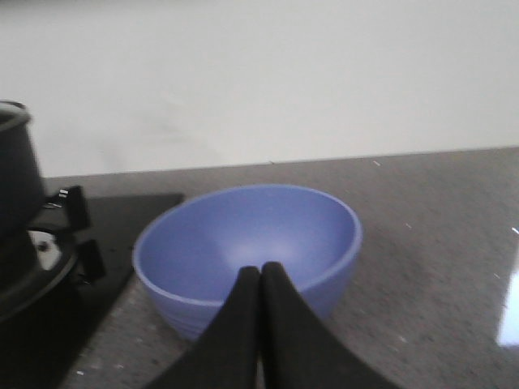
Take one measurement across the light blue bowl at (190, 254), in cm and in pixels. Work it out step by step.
True size ≈ 13.6 cm
Edge pixels: (137, 276), (361, 239)
Size in the image = √((361 - 137)² + (276 - 239)²) = 227 px
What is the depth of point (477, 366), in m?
0.24
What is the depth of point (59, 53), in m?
0.55
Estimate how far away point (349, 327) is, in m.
0.28
